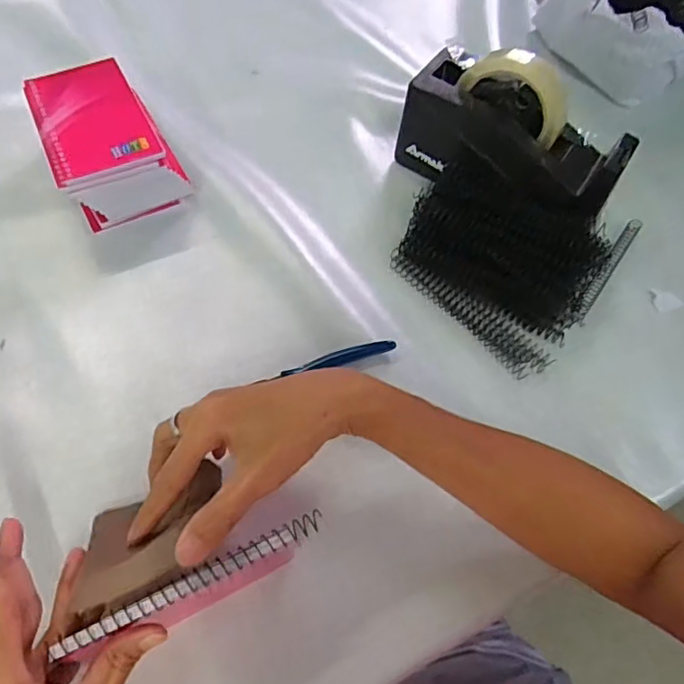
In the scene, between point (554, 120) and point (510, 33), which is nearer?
point (554, 120)

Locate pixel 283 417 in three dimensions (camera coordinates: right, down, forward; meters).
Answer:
(-0.031, 0.040, 0.300)

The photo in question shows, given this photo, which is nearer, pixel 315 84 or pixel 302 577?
pixel 302 577

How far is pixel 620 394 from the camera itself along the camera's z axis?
449mm

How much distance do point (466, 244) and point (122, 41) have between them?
0.46m

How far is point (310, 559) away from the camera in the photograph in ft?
1.24

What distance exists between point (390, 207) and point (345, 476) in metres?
0.27

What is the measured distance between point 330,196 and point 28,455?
1.113 feet

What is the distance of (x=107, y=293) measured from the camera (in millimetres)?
476

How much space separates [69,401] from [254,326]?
14.9cm

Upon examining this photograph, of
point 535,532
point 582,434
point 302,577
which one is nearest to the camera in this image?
point 535,532

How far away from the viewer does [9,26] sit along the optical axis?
639 millimetres

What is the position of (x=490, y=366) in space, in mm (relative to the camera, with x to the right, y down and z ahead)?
(122, 20, 463)

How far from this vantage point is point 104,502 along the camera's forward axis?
0.39 meters

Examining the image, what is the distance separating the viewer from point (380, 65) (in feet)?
2.10

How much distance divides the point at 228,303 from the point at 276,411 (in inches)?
7.51

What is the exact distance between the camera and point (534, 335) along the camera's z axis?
1.551 ft

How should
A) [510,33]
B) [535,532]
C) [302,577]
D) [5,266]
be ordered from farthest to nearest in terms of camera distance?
[510,33] > [5,266] > [302,577] > [535,532]

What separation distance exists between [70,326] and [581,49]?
597mm

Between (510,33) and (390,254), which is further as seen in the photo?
(510,33)

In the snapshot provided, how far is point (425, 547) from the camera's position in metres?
0.39

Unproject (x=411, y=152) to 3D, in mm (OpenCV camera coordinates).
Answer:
(67, -184, 548)

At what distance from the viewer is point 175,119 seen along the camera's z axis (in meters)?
0.57
